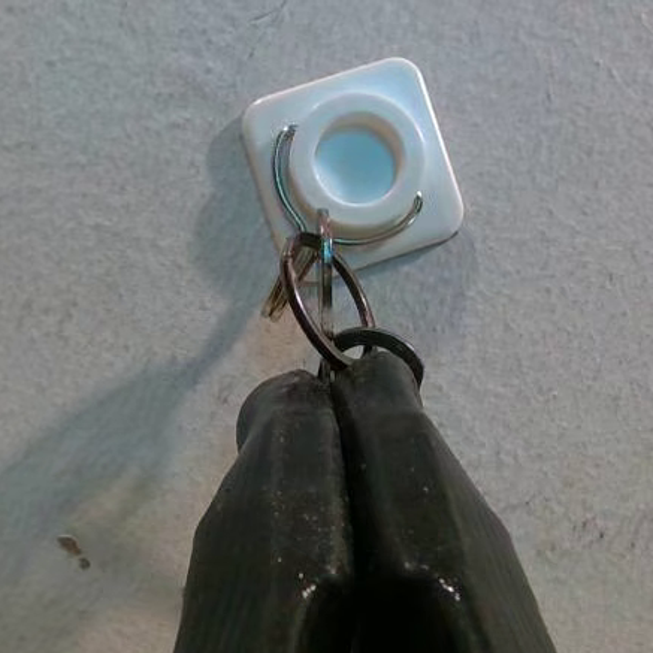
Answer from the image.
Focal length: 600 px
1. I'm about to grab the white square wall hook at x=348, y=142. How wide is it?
About 4.4 cm across.
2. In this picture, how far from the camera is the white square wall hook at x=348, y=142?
I'd say 13.7 cm.
